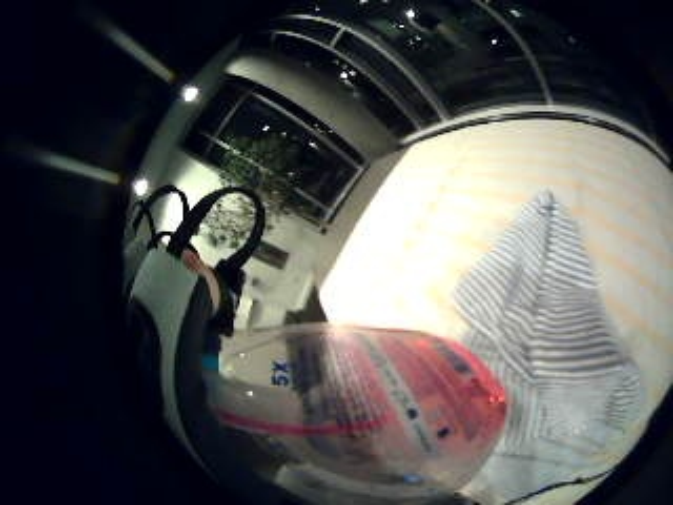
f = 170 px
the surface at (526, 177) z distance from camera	11.4 inches.
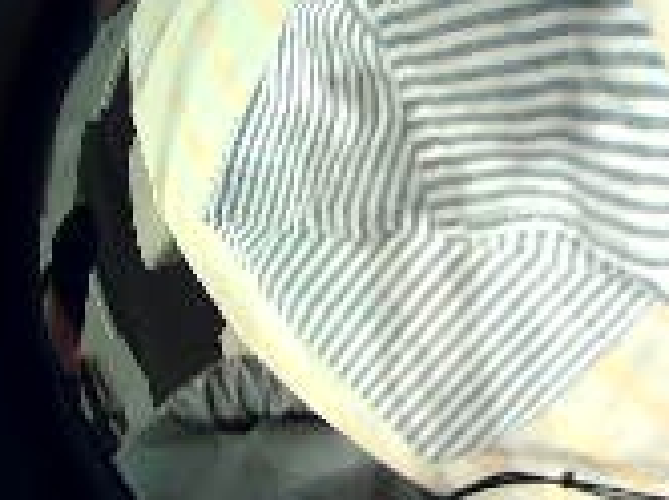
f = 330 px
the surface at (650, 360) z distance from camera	5.7 inches.
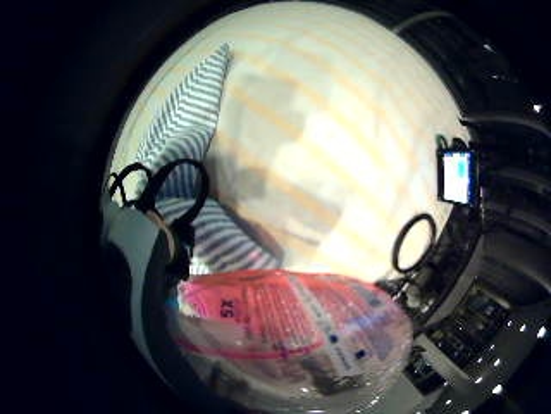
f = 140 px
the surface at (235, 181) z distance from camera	6.4 inches.
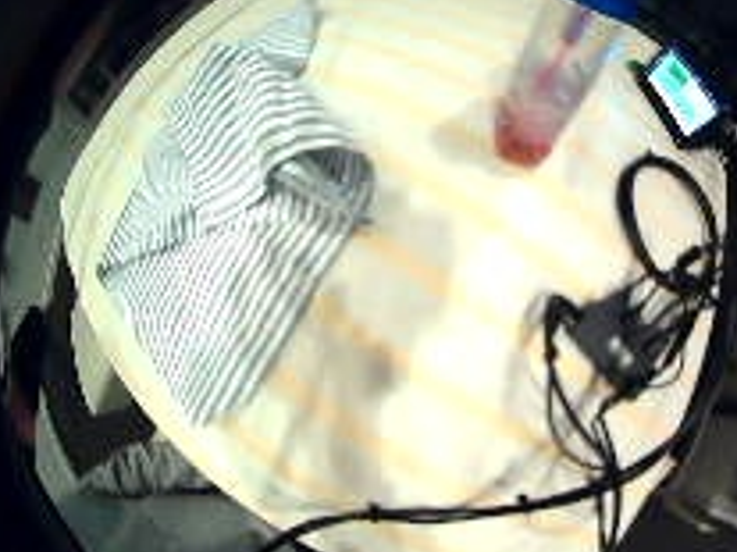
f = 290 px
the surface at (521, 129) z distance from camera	7.3 inches.
